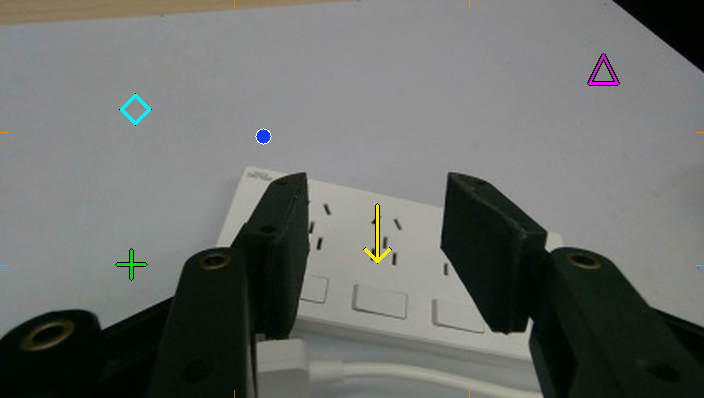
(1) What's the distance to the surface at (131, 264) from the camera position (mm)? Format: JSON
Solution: {"value_mm": 203}
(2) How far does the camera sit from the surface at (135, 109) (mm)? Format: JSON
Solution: {"value_mm": 261}
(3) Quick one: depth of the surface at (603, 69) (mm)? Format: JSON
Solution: {"value_mm": 409}
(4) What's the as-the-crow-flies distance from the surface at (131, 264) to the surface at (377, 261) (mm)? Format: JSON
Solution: {"value_mm": 140}
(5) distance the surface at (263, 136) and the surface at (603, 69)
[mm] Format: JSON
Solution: {"value_mm": 395}
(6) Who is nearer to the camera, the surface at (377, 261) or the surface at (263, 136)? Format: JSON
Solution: {"value": "surface at (377, 261)"}
